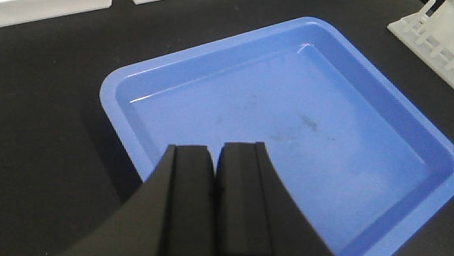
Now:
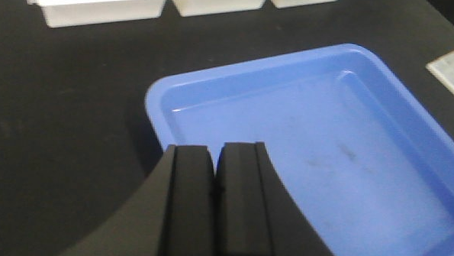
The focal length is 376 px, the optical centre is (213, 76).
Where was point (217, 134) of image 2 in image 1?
[181, 120]
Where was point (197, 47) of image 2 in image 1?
[153, 34]
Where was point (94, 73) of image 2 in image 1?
[45, 71]
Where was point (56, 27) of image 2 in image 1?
[0, 27]
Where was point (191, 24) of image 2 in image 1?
[146, 11]
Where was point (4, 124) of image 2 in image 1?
out of view
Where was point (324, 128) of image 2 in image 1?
[286, 102]
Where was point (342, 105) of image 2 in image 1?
[303, 78]
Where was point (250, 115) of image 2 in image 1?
[212, 96]
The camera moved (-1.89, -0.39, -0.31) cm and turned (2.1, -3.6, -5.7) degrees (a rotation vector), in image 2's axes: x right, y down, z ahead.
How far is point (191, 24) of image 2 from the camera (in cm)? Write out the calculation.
Match in image 1: (146, 11)
Lens distortion: small
With the camera's turn undone = (146, 11) rotated by (-2.1, 3.6, 5.7) degrees = (176, 21)
Disparity in x = 176 - 191 = -15 px
Pixels from centre = 176 - 213 = -37 px
Depth = (focal length · move right - pixels from centre · move ahead) / disparity = (376 · (-1.89) - (-37) · (-0.31)) / (-15) = (-710.64 - 11.47) / (-15) = -722.11 / (-15) = 48.1 cm
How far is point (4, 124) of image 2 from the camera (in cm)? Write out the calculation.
Match in image 1: out of view, so can't triangulate
Estimated depth ≈ 33.5 cm
